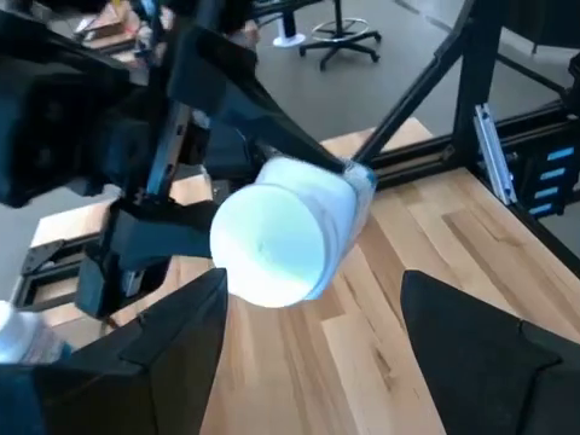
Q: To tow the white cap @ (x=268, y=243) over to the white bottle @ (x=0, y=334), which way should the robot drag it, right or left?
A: left
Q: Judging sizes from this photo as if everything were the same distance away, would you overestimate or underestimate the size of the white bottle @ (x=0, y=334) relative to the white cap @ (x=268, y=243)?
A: underestimate
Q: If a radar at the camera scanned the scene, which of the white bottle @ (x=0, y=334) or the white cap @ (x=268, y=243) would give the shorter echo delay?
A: the white cap
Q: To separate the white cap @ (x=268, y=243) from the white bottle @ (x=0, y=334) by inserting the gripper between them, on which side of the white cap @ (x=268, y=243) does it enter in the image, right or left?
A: left
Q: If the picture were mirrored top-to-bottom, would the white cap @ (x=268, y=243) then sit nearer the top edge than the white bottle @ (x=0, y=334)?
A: no
